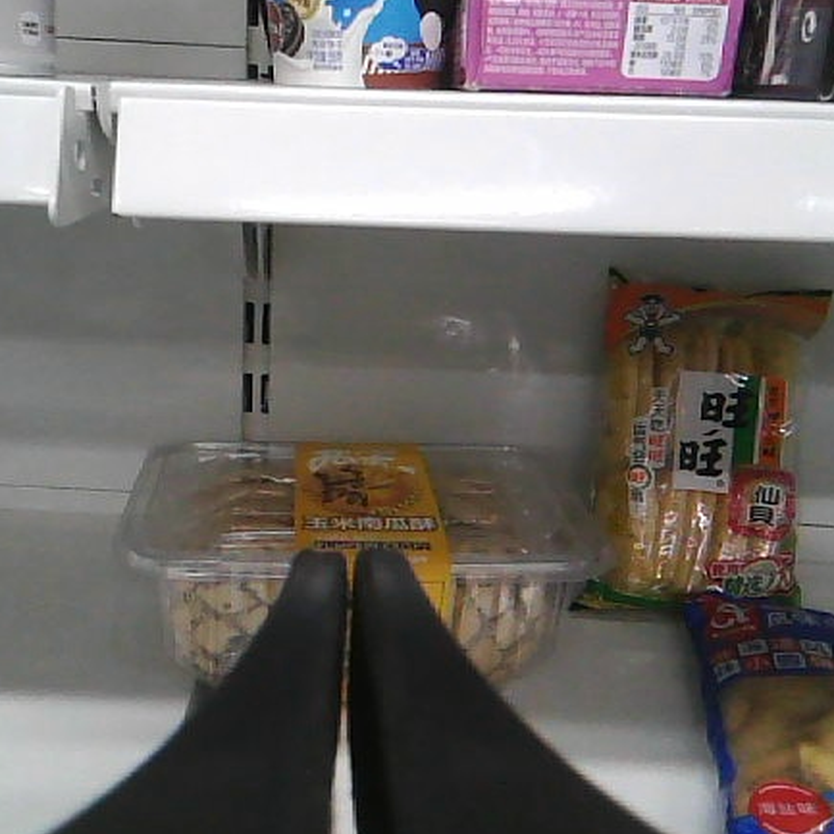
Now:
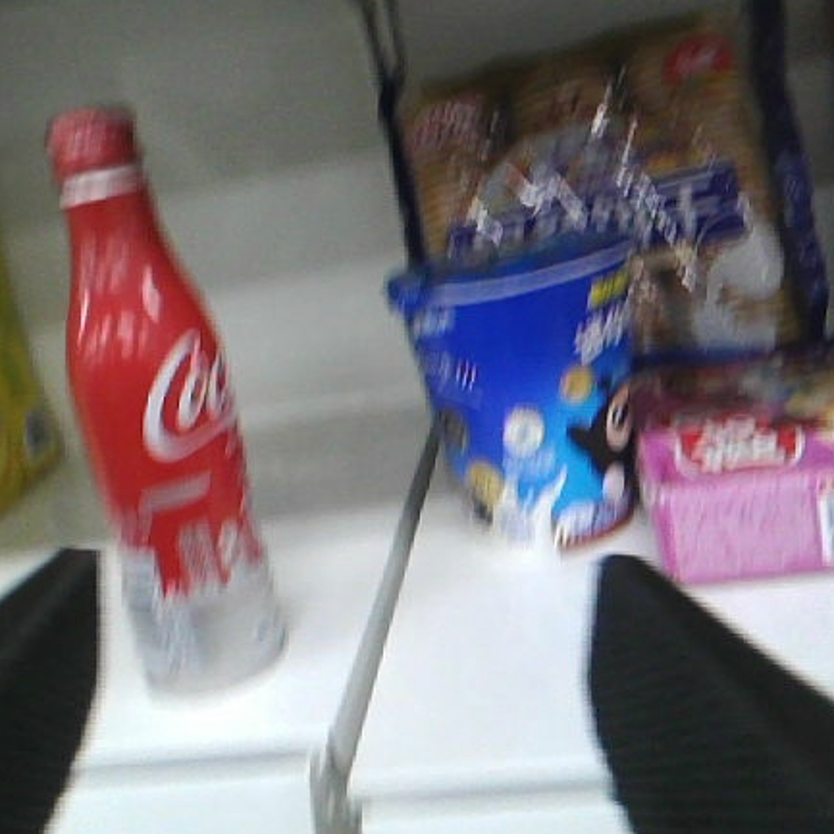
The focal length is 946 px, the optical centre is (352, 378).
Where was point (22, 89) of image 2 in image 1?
out of view
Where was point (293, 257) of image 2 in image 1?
out of view
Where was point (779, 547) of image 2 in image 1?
[582, 53]
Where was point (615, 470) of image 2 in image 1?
[435, 17]
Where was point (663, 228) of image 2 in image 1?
out of view
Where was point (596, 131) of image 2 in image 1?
out of view
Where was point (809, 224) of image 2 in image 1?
out of view
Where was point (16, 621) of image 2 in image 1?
on the gripper
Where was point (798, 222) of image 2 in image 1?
out of view
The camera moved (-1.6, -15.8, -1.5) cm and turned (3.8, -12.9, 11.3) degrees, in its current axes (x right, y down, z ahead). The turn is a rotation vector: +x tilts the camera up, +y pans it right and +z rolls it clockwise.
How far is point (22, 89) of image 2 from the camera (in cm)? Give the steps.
Match in image 1: out of view, so can't triangulate
Depth ≈ 60.9 cm
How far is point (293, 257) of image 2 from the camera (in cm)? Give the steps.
Match in image 1: out of view, so can't triangulate
Depth ≈ 60.7 cm
